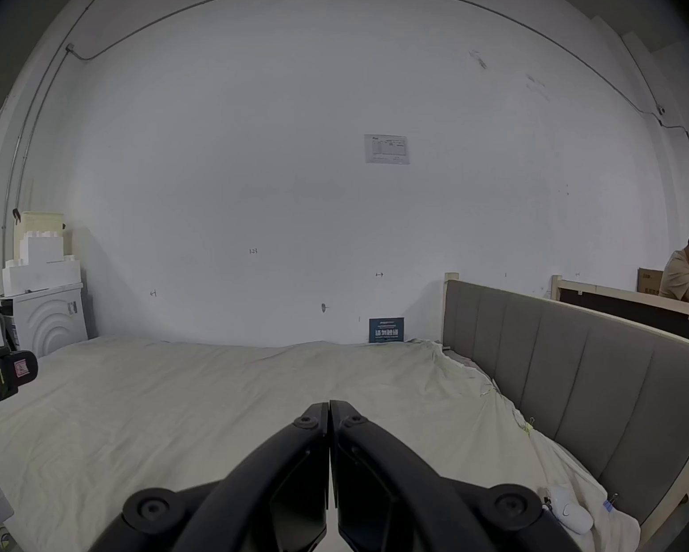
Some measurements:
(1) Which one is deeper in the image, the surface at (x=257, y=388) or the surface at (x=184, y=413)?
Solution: The surface at (x=257, y=388) is farther.
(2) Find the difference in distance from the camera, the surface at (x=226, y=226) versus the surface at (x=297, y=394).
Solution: It's 47.2cm deeper.
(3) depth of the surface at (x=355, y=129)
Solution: The camera is 115.6cm from the surface at (x=355, y=129).
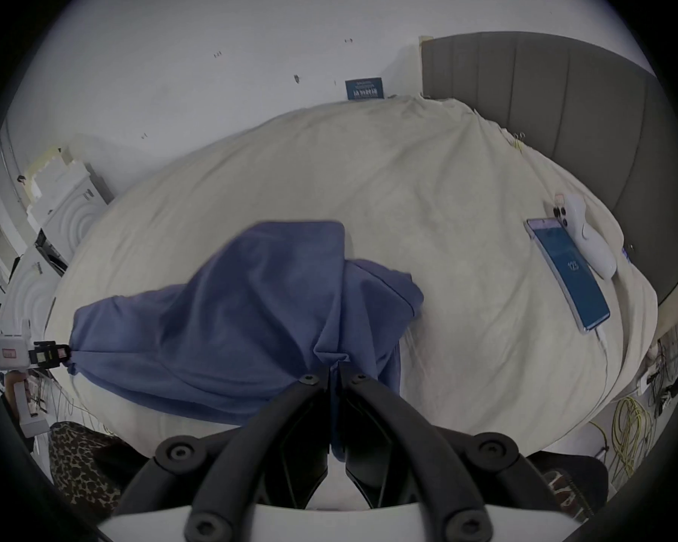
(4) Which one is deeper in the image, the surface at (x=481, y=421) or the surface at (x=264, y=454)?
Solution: The surface at (x=481, y=421) is farther.
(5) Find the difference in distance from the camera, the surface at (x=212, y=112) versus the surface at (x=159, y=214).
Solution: It's 39.2cm deeper.
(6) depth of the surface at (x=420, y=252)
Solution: The camera is 19.9cm from the surface at (x=420, y=252).
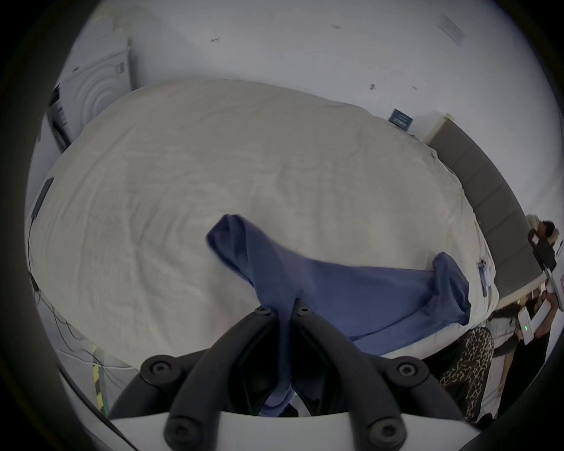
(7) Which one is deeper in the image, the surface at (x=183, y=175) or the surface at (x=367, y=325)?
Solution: The surface at (x=183, y=175) is farther.
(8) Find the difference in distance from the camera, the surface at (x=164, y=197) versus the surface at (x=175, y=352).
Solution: It's 11.0cm deeper.
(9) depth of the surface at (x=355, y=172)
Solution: The camera is 40.8cm from the surface at (x=355, y=172).
